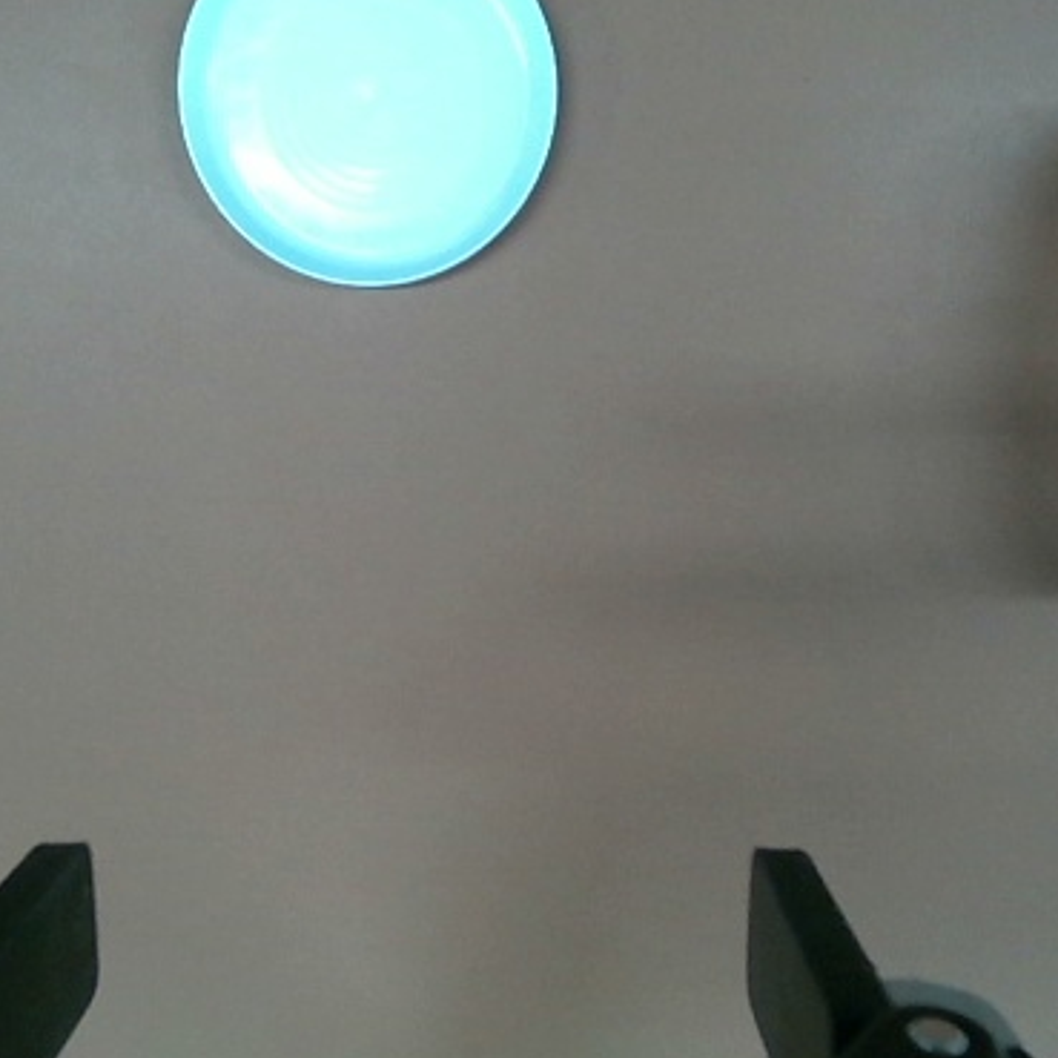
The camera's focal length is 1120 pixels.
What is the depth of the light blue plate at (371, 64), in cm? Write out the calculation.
True size ≈ 18.4 cm
Edges: (179, 88), (554, 88)
Apparent size = 554 − 179 = 375 px
Distance from the camera = focal length × true size ÷ apparent size = 1120 × 18.4 ÷ 375 = 55.0 cm
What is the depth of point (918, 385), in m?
0.585
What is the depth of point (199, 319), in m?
0.579
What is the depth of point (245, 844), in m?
0.635
